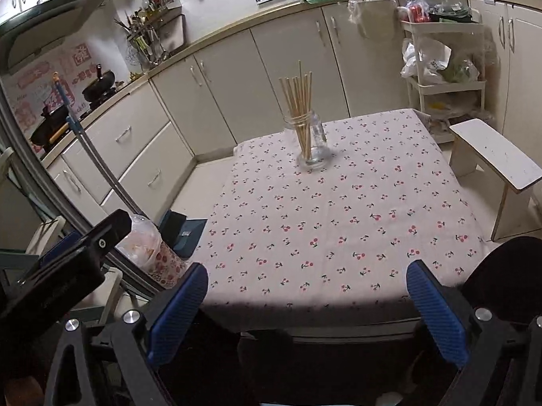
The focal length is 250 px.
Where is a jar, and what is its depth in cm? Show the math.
Location: (304, 134)
Opposite edges: (299, 115), (314, 168)
Size in pixels = √((314 - 299)² + (168 - 115)²) = 55 px
Physical size ≈ 12.2 cm
Distance from the camera = focal length · physical size / size in pixels = 250 · 12.2 / 55 = 55.5 cm
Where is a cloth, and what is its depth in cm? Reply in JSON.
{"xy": [296, 247], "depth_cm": 39.3}
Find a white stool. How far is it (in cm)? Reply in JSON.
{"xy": [477, 141], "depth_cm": 67.5}
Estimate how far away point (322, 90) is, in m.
1.229
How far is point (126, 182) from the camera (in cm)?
103.2
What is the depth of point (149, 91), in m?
1.197
